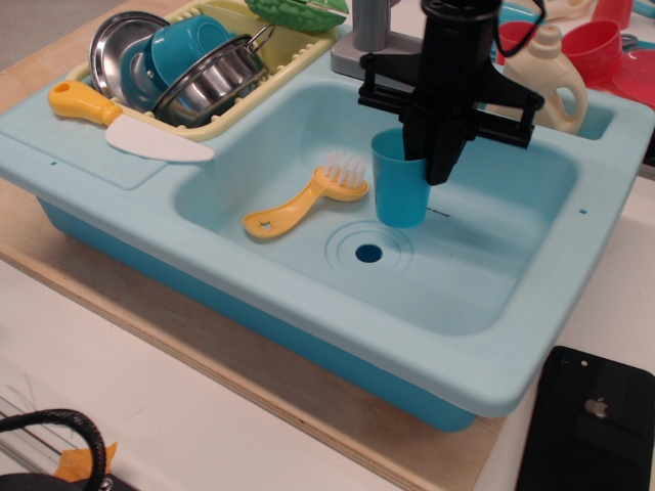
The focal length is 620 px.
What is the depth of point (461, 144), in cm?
34.9
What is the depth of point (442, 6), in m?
0.301
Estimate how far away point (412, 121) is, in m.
0.352
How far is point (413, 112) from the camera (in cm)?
34.8
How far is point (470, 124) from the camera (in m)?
0.338
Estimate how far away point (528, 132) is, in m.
0.338
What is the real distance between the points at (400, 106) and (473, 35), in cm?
6.7
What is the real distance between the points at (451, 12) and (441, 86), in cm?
4.3
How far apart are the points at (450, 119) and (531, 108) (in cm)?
4.4
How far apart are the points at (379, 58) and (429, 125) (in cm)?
4.8
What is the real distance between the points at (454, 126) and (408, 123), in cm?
2.7
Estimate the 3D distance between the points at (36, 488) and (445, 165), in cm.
26.4
